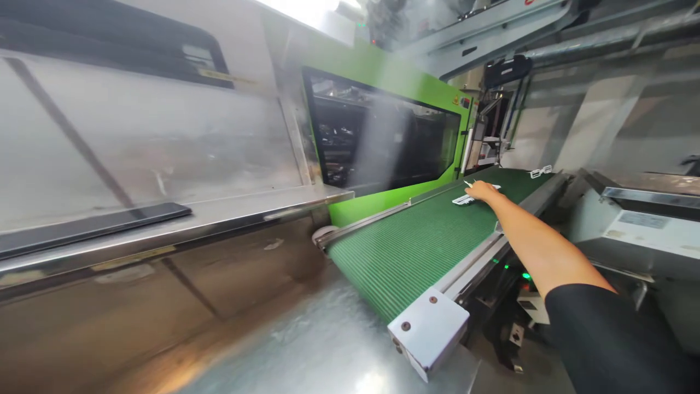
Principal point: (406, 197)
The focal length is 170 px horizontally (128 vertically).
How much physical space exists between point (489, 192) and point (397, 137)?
2.467ft

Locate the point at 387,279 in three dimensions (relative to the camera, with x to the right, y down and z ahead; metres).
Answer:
(-0.037, 0.215, 0.342)

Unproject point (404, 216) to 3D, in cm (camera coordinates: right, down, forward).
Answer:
(-0.8, 8.6, 56.6)

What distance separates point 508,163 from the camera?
2.959 meters

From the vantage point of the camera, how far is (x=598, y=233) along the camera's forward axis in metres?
0.513

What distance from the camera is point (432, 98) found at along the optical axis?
812 mm

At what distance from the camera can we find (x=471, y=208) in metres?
0.610

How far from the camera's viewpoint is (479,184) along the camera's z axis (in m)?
0.532

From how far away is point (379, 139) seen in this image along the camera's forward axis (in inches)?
40.51

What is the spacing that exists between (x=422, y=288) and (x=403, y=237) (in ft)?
0.566

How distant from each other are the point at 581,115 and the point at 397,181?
8.885 feet

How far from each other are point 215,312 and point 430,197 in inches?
29.16

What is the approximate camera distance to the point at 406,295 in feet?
1.001

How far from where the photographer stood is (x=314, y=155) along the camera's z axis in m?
0.470

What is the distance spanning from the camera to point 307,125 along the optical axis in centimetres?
43.4

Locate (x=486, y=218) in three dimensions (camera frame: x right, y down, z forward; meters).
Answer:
(0.257, 0.090, 0.556)
